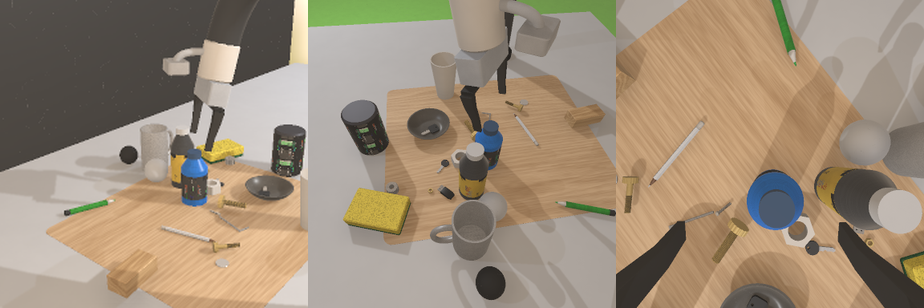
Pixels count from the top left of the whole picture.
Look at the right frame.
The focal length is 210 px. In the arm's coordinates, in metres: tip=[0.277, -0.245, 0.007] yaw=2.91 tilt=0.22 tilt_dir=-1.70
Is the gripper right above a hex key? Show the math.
Hex key: pixel (694, 218)
Spot straight below the gripper: (762, 220)
Error right in the image: about -0.095 m
Error up in the image: about -0.032 m
Image right, in the arm's axes = (cos(yaw), sin(yaw)) = (cos(2.91), sin(2.91)) = (-0.973, 0.230)
Image up, in the arm's axes = (-sin(yaw), cos(yaw)) = (-0.230, -0.973)
Move = error right * image right + error up * image up = -0.095 * (-0.973, 0.230) + (-0.032) * (-0.230, -0.973) = (0.100, 0.009) m
New position = tip + move = (0.277, -0.245) + (0.100, 0.009) = (0.377, -0.236) m
Length of the move = sqrt(0.100^2 + 0.009^2) = 0.100 m
Lined up (within 0.02 m)? 0.100 >= 0.02, so no
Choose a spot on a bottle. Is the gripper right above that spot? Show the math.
Bottle: pixel (775, 201)
Spot straight below the gripper: (762, 220)
Error right in the image: about 0.010 m
Error up in the image: about 0.015 m
Image right, in the arm's axes = (cos(yaw), sin(yaw)) = (cos(2.91), sin(2.91)) = (-0.973, 0.230)
Image up, in the arm's axes = (-sin(yaw), cos(yaw)) = (-0.230, -0.973)
Move = error right * image right + error up * image up = 0.010 * (-0.973, 0.230) + 0.015 * (-0.230, -0.973) = (-0.013, -0.012) m
New position = tip + move = (0.277, -0.245) + (-0.013, -0.012) = (0.264, -0.257) m
Length of the move = sqrt((-0.013)^2 + (-0.012)^2) = 0.018 m
Lined up (within 0.02 m)? 0.018 < 0.02, so yes
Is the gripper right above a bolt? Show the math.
Bolt: pixel (735, 229)
Spot straight below the gripper: (762, 220)
Error right in the image: about -0.035 m
Error up in the image: about -0.038 m
Image right, in the arm's axes = (cos(yaw), sin(yaw)) = (cos(2.91), sin(2.91)) = (-0.973, 0.230)
Image up, in the arm's axes = (-sin(yaw), cos(yaw)) = (-0.230, -0.973)
Move = error right * image right + error up * image up = -0.035 * (-0.973, 0.230) + (-0.038) * (-0.230, -0.973) = (0.043, 0.029) m
New position = tip + move = (0.277, -0.245) + (0.043, 0.029) = (0.320, -0.216) m
Length of the move = sqrt(0.043^2 + 0.029^2) = 0.052 m
Lined up (within 0.02 m)? 0.052 >= 0.02, so no
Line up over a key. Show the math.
Key: pixel (816, 248)
Spot straight below the gripper: (762, 220)
Error right in the image: about 0.070 m
Error up in the image: about -0.069 m
Image right, in the arm's axes = (cos(yaw), sin(yaw)) = (cos(2.91), sin(2.91)) = (-0.973, 0.230)
Image up, in the arm's axes = (-sin(yaw), cos(yaw)) = (-0.230, -0.973)
Move = error right * image right + error up * image up = 0.070 * (-0.973, 0.230) + (-0.069) * (-0.230, -0.973) = (-0.052, 0.083) m
New position = tip + move = (0.277, -0.245) + (-0.052, 0.083) = (0.225, -0.162) m
Length of the move = sqrt((-0.052)^2 + 0.083^2) = 0.098 m
Lined up already (within 0.02 m)? 0.098 >= 0.02, so no
